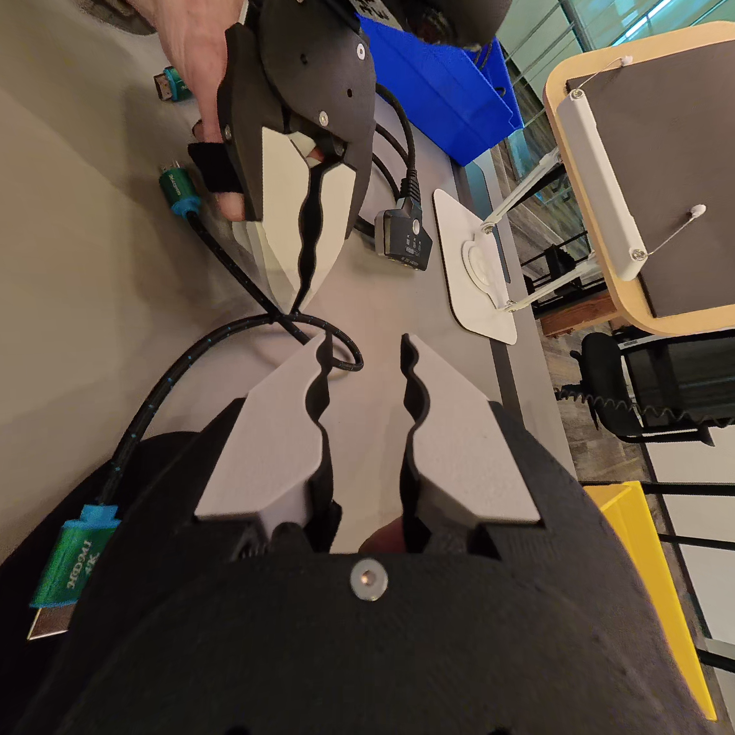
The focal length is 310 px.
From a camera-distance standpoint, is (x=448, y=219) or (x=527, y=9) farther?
(x=527, y=9)

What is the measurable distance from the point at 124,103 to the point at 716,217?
0.516 meters

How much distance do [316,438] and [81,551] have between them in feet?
0.372

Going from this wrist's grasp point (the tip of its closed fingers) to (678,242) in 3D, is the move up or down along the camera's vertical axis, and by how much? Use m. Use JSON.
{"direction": "up", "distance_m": 0.107}

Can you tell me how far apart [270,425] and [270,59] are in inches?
6.16

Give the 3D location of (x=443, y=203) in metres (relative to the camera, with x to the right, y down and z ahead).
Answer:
(0.112, -0.241, 0.453)

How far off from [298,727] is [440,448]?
54 millimetres

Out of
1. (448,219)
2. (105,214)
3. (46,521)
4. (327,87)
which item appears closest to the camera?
(46,521)

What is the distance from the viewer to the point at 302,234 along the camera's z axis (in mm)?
191

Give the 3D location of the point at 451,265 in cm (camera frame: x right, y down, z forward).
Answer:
(11.4, -13.8, 42.0)

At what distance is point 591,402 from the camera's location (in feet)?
4.542

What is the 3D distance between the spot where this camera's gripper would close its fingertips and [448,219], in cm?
38.0

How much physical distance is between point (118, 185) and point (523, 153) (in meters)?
4.595

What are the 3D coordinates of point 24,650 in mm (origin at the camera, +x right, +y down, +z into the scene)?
(-126, 103, 113)

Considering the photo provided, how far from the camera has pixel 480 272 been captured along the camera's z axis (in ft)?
1.492

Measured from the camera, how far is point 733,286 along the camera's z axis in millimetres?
290

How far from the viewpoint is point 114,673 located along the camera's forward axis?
40 mm

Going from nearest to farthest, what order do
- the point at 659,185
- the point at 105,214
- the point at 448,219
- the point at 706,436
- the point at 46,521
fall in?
1. the point at 46,521
2. the point at 105,214
3. the point at 659,185
4. the point at 448,219
5. the point at 706,436

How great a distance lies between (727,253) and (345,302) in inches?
14.51

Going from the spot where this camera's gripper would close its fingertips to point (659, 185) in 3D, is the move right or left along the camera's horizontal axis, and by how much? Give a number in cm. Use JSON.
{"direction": "right", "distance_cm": 29.6}

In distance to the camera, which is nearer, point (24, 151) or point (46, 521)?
point (46, 521)

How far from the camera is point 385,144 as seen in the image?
406 millimetres

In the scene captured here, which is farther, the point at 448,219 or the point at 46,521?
the point at 448,219

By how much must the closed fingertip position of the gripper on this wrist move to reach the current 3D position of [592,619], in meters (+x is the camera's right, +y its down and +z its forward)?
(0.035, 0.055, -0.104)

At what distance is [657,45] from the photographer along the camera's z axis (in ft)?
1.133

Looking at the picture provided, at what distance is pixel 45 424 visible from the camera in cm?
14.4

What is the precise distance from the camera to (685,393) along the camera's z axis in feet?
5.021
